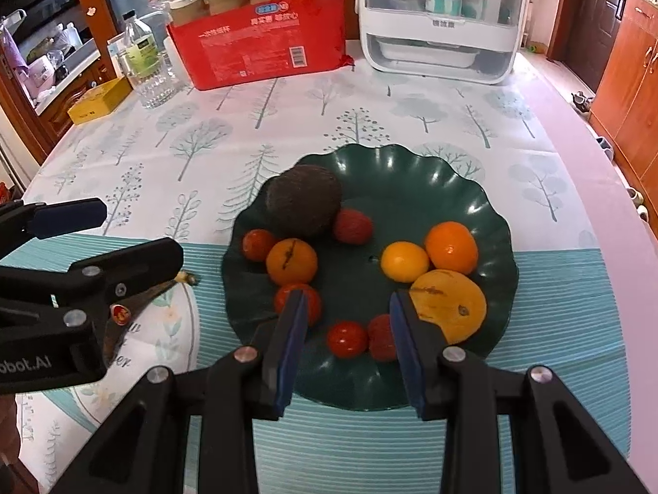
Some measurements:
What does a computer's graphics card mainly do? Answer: It processes and produces the images shown on the screen.
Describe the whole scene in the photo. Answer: A dark green plate holding several round fruits sits on a table covered with a tree-patterned cloth. Black robot grippers reach in from the bottom and left, and a red package, a bottle and a white container stand toward the back. Wooden cabinets can be seen off to the right.
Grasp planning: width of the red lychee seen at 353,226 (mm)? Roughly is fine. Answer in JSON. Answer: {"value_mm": 31}
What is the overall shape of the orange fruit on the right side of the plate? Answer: Round
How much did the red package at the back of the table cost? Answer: Can't tell from the photo.
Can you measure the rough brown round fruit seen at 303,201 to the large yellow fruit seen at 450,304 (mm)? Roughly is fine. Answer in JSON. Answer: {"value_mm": 130}
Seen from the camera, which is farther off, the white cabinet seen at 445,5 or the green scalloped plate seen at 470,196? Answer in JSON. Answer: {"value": "white cabinet"}
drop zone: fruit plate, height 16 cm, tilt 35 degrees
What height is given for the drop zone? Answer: 16 cm
